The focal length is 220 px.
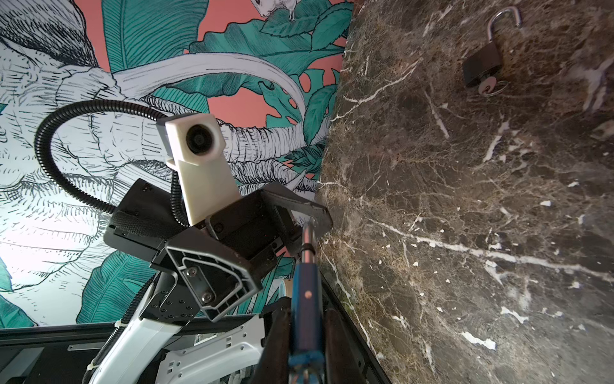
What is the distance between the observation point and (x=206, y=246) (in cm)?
14.0

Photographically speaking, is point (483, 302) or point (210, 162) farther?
point (483, 302)

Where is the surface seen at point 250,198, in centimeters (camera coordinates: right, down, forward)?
(-4.9, 0.0, 19.5)

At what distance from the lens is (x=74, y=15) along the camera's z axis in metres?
0.430

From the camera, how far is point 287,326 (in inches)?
3.19

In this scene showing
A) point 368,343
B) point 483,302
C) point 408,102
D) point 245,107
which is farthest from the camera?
point 245,107

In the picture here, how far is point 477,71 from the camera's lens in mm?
232

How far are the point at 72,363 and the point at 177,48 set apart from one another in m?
0.853

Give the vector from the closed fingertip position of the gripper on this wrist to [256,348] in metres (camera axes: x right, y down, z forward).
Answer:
(-0.079, 0.182, 0.264)

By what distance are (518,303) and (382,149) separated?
25.9 centimetres

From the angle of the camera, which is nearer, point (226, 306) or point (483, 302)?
point (226, 306)

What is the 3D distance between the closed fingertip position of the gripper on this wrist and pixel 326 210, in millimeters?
74

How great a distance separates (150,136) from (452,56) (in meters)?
0.609

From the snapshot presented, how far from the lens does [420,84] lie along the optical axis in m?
0.318

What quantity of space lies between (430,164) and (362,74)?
0.928 feet

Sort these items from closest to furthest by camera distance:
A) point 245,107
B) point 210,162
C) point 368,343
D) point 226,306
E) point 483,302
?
point 226,306 → point 210,162 → point 483,302 → point 368,343 → point 245,107

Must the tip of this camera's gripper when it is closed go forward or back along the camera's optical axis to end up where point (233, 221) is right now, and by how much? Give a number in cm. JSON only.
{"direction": "forward", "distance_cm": 9.0}

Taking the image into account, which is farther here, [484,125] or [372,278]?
[372,278]

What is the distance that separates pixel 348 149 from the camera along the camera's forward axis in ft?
1.587

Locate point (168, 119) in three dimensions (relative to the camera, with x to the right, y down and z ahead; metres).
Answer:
(-0.102, -0.056, 0.162)

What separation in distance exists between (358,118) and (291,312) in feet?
1.457

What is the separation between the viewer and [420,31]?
327 millimetres

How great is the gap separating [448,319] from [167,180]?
0.624 m

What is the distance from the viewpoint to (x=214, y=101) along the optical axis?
54.2 centimetres

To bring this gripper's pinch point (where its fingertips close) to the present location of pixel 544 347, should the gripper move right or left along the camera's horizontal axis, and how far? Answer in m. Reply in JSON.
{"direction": "right", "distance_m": 0.193}

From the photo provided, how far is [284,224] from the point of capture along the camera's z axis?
0.199m

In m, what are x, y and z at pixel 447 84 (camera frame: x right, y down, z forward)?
(0.183, -0.138, 0.276)
